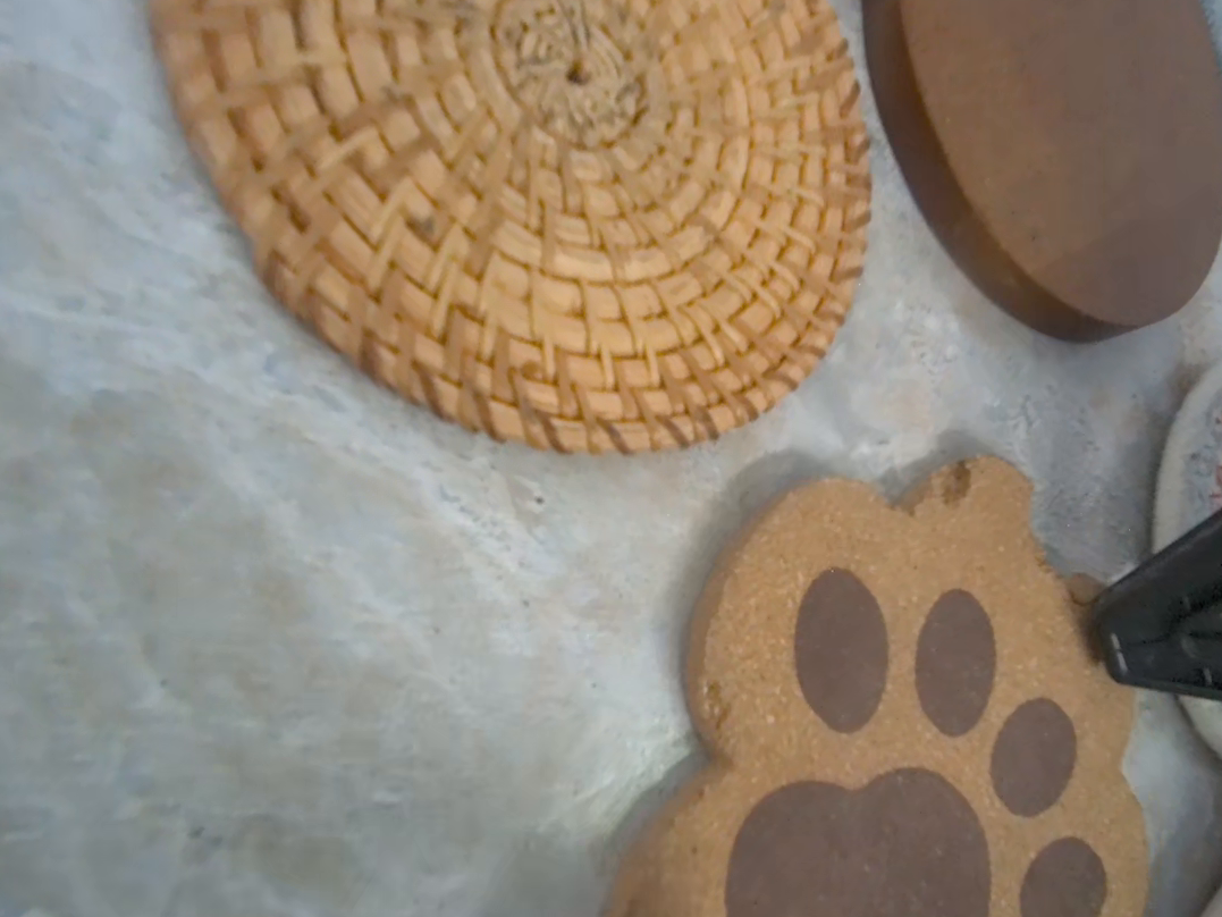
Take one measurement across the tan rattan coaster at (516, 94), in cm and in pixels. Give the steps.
True span ≈ 10.2 cm
Opposite edges: (199, 153), (865, 153)
Span in the image = 865 - 199 = 666 px
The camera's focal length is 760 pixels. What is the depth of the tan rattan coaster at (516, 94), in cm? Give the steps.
Distance = focal length · true span / span in the image = 760 · 10.2 / 666 = 11.6 cm
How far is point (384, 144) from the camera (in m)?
0.099
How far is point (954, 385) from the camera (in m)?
0.153
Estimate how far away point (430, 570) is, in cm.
10.2
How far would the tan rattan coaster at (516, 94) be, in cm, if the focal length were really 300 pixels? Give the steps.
Distance = focal length · true span / span in the image = 300 · 10.2 / 666 = 4.6 cm
